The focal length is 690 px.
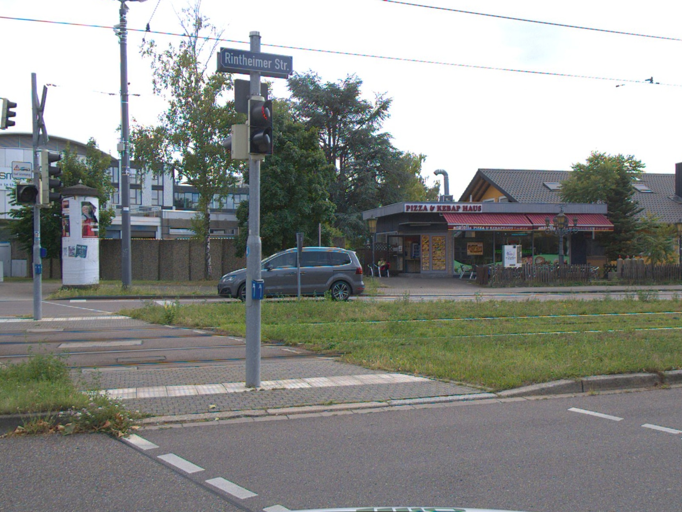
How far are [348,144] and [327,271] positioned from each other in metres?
46.0

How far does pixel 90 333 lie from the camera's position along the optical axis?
13.4 metres

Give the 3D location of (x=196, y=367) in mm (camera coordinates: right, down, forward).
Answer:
(-1865, 1368, 9004)

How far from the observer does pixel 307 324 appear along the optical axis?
46.9ft

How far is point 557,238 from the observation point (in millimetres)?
41821

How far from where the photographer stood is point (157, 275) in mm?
40594

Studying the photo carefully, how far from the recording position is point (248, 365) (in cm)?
913

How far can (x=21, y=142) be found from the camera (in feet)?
164

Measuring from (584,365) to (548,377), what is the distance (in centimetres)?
119

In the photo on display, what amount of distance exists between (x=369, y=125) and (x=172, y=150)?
33.3 meters

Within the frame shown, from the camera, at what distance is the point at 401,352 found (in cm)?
948

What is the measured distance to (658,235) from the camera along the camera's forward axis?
35.8 metres

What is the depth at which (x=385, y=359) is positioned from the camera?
8.83m

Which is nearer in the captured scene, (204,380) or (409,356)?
(204,380)

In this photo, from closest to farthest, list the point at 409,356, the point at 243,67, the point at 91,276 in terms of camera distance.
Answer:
the point at 243,67 < the point at 409,356 < the point at 91,276

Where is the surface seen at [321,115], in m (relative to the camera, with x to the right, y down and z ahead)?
(-1.73, -12.03, 61.99)

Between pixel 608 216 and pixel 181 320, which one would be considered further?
pixel 608 216

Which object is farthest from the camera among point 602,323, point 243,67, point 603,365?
point 602,323

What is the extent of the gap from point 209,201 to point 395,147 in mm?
30153

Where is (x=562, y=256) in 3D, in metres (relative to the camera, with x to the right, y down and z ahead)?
(11.26, 0.01, 34.52)

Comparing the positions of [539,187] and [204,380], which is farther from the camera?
[539,187]

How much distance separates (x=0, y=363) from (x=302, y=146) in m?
25.7

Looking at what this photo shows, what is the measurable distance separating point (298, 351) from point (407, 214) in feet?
92.3
